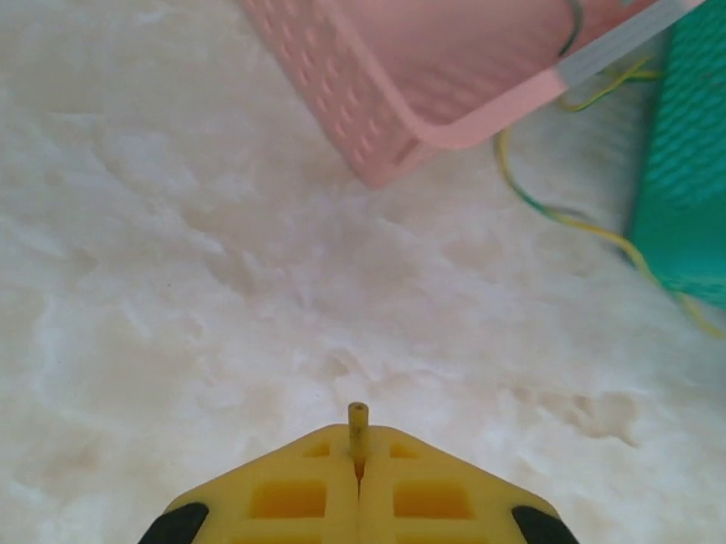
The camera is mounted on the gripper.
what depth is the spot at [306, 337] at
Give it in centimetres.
About 22.7cm

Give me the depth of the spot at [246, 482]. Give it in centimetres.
About 6.9cm

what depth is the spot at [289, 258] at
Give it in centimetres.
About 23.1cm

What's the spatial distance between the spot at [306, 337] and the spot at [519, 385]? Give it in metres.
About 0.112m

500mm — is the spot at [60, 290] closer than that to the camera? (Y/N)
Y

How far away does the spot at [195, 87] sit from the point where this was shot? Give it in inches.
About 9.2in

